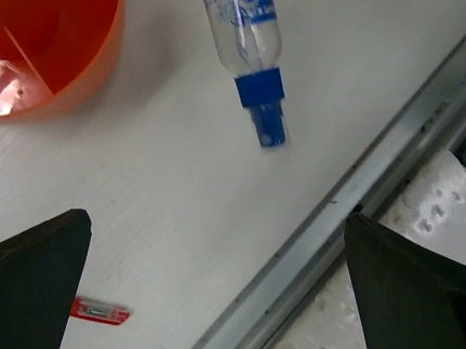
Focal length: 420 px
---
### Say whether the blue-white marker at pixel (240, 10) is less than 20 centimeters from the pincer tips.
Yes

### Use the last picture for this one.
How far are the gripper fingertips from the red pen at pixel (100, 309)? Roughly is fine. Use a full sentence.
Distance from the claw tips to the red pen at pixel (100, 309) is estimated at 20 centimeters.

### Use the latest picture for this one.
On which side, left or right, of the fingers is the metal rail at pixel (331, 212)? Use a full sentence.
Measured against the claw, the metal rail at pixel (331, 212) lies right.

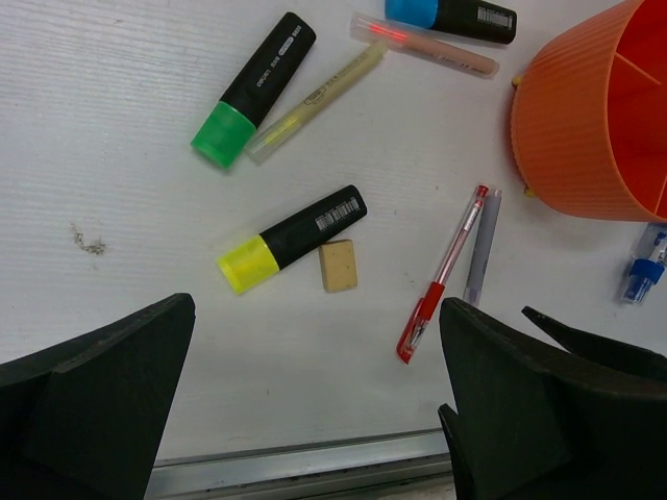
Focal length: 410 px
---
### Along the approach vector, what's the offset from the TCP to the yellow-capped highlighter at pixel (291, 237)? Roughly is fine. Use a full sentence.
Moving straight along its axis, the tool tip reaches the level of the yellow-capped highlighter at pixel (291, 237) after 9 centimeters.

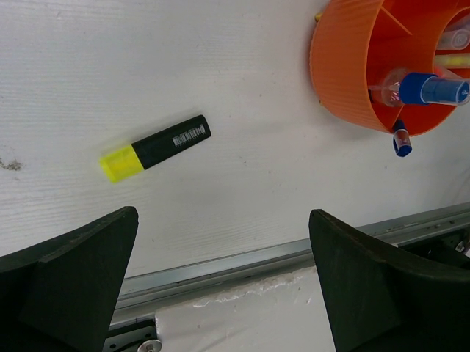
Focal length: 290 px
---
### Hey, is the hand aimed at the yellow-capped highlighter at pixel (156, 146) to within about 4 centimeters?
No

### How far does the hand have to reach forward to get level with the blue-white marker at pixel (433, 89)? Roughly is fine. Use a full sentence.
The forward offset of the blue-white marker at pixel (433, 89) from the gripper's fingertips along the tool axis is 10 centimeters.

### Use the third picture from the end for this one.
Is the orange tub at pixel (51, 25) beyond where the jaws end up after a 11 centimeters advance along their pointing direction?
Yes

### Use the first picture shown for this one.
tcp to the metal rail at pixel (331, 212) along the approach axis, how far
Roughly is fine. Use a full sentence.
The gripper's remaining advance to be level with the metal rail at pixel (331, 212) is 11 centimeters.

